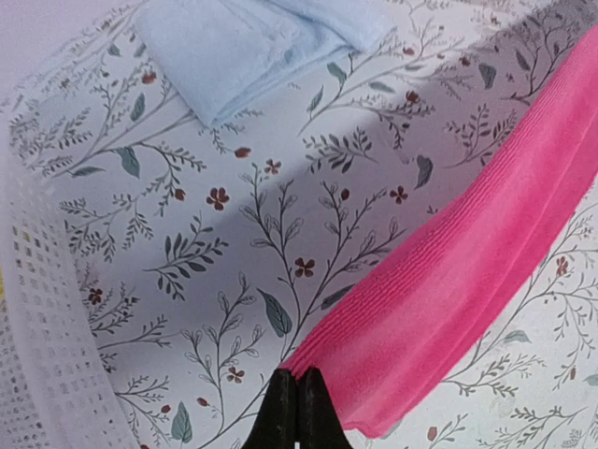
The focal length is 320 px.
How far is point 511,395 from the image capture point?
0.569 feet

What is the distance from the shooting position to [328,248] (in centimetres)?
21.1

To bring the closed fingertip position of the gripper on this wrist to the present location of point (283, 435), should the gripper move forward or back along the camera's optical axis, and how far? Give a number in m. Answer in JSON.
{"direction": "back", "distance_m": 0.033}

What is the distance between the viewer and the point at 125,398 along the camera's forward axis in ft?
0.631

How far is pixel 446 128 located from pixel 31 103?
1.469 feet

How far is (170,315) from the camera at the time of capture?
20.7 centimetres

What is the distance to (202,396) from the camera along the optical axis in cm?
19.1

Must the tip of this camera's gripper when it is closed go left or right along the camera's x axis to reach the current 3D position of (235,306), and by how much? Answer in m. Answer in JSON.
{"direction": "left", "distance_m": 0.041}

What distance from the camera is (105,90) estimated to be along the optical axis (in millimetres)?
264

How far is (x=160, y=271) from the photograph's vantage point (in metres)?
0.215

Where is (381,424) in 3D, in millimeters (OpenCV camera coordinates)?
(53, 126, 164)

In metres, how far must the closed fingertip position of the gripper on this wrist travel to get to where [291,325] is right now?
0.108

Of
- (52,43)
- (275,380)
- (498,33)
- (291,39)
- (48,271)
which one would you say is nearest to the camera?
(275,380)

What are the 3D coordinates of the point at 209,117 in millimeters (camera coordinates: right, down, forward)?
(-64, -76, 222)

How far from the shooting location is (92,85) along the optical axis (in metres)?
0.268

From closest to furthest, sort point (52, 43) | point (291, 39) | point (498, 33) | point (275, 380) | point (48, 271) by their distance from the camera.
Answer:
point (275, 380)
point (48, 271)
point (291, 39)
point (498, 33)
point (52, 43)

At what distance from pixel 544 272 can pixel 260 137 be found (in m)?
0.246

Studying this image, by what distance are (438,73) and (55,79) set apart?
415 mm

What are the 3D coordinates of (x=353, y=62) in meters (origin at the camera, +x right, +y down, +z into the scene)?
(0.049, -0.135, 0.248)

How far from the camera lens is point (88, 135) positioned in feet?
0.826

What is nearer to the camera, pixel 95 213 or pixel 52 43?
pixel 95 213

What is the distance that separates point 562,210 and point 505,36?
20.1 cm

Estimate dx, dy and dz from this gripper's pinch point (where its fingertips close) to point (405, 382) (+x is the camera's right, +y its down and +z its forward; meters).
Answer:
(0.063, 0.043, 0.069)

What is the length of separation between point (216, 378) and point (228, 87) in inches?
8.14

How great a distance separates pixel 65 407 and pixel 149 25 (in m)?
0.321

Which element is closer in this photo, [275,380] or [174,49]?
[275,380]
